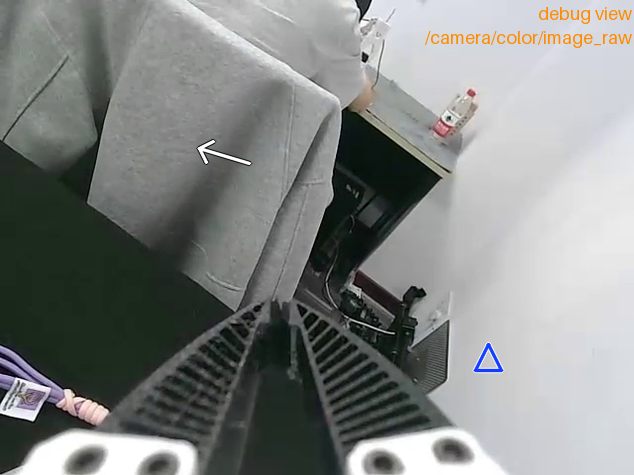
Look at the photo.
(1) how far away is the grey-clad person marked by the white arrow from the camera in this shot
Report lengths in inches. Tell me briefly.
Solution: I'd estimate 25.7 inches.
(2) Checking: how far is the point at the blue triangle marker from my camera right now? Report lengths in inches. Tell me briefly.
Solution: Approximately 45.4 inches.
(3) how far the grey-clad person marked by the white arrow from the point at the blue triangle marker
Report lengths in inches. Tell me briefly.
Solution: It comes to 35.7 inches.
